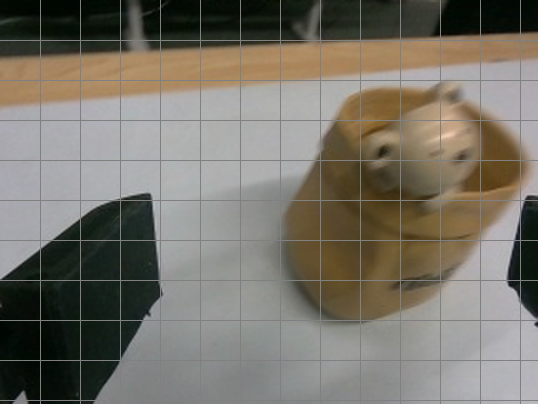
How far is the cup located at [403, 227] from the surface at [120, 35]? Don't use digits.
One hundred seventy-five centimetres.
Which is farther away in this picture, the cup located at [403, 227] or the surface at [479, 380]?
The surface at [479, 380].
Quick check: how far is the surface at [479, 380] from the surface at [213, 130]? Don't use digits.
Twenty centimetres.
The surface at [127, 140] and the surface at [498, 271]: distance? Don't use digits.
Twenty-two centimetres.
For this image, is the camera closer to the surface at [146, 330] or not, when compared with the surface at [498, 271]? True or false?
True.
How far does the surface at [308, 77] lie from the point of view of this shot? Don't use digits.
Thirty-seven centimetres.
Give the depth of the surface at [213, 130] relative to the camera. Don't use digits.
Twenty-six centimetres.
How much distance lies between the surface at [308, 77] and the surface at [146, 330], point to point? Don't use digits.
Twenty-eight centimetres.
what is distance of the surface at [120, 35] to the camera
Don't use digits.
One hundred sixty-two centimetres.
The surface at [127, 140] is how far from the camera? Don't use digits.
Twenty-four centimetres.
